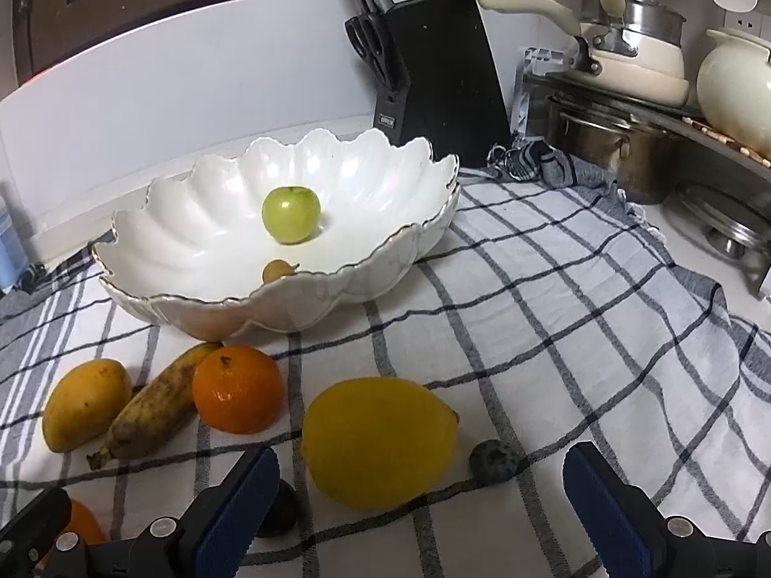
**Question:** If a pointer landed on the yellow lemon when it was meant for the small blue-grey fruit near (494, 462), which direction would correct it, left or right?
**Answer:** right

**Question:** A tool is carried from the yellow lemon straight over to the small blue-grey fruit near (494, 462). Does it head right or left in the picture?
**Answer:** right

**Question:** Would a student be correct in claiming the camera is closer to the knife block near (441, 69) than to the yellow lemon?
**Answer:** no

**Question:** If an editor dragged the two together until they overlapped, respecting occlusion by depth, which of the knife block near (441, 69) or the small blue-grey fruit near (494, 462) would get covered?
**Answer:** the knife block

**Question:** Standing equally far from each, which of the small blue-grey fruit near (494, 462) or the yellow lemon would call for the shorter focal length to fill the shot?
**Answer:** the yellow lemon

